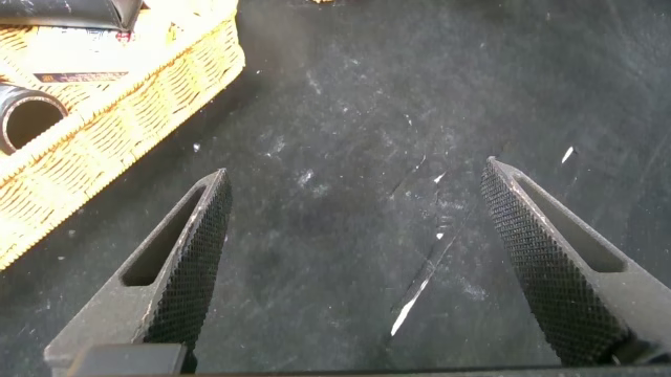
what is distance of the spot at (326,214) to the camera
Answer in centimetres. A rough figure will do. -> 26
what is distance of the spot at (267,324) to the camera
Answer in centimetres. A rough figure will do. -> 22
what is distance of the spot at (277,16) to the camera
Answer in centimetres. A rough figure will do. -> 33
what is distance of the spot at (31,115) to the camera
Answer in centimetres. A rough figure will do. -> 21
